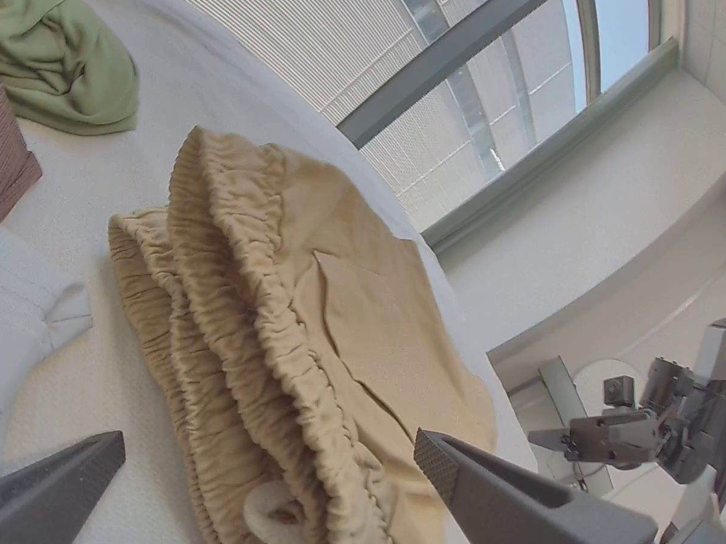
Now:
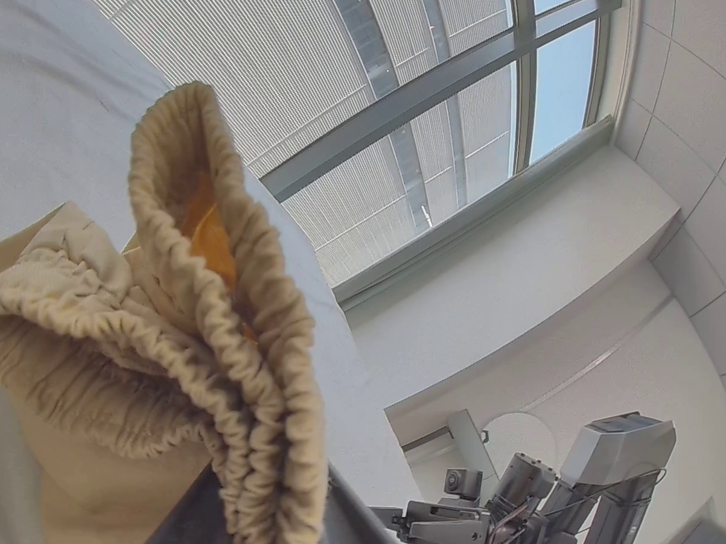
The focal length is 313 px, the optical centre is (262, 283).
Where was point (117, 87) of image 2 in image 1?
[206, 45]
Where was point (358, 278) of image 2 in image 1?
[437, 227]
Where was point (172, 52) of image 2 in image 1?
[229, 21]
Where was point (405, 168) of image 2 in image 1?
[467, 111]
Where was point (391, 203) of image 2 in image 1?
[458, 149]
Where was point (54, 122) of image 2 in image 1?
[183, 61]
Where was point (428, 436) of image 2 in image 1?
[521, 386]
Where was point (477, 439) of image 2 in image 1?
[571, 387]
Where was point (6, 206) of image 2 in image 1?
[183, 113]
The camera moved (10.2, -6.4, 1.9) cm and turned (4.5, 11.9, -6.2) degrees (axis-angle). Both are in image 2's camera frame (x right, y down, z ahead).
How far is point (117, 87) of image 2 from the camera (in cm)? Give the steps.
Match in image 1: (206, 45)
Lens distortion: too large to triangulate
Depth ≈ 48.0 cm
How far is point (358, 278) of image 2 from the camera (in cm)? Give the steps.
Match in image 1: (437, 227)
Lens distortion: too large to triangulate
Depth ≈ 204.6 cm
